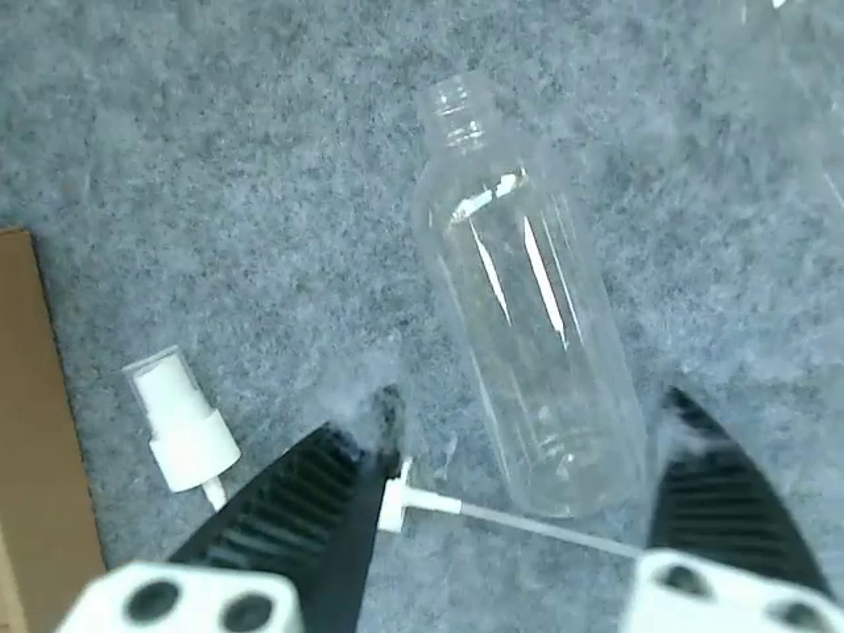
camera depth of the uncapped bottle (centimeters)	17.7
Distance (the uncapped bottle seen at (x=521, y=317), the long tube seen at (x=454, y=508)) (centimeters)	6.9
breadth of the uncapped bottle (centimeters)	4.4
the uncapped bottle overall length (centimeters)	14.1
